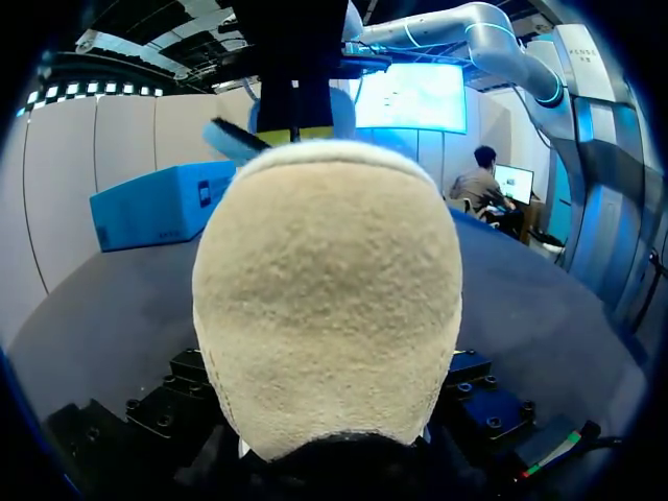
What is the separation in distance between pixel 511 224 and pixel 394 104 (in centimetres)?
167.7

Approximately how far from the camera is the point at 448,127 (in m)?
1.42

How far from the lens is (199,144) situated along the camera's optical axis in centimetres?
204.0

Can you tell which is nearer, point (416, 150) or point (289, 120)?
point (289, 120)

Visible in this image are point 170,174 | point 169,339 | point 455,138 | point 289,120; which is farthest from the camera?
point 455,138

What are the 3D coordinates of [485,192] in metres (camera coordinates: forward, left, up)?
(1.578, -1.382, 0.568)

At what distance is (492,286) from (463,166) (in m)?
2.41

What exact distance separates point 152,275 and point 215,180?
31.2 cm

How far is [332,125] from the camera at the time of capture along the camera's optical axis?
0.12 metres

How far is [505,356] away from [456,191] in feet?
6.52

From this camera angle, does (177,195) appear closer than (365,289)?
No

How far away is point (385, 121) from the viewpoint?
165.1 cm

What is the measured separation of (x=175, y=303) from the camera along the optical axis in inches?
7.22

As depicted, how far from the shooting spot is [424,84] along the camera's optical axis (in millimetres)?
1328

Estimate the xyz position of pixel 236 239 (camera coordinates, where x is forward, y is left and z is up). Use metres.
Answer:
(0.042, 0.019, 0.003)

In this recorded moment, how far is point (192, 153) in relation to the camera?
6.597 ft

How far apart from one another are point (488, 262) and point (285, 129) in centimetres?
30.3

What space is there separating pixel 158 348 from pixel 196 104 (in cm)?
289.4

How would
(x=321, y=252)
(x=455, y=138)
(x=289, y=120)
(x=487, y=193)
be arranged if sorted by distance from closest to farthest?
(x=321, y=252), (x=289, y=120), (x=487, y=193), (x=455, y=138)

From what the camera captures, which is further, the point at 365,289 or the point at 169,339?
the point at 169,339

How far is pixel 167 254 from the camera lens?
0.976ft

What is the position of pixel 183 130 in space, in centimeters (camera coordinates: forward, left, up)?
(180.6, 171.3, 143.5)

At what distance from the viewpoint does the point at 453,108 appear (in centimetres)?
131.8
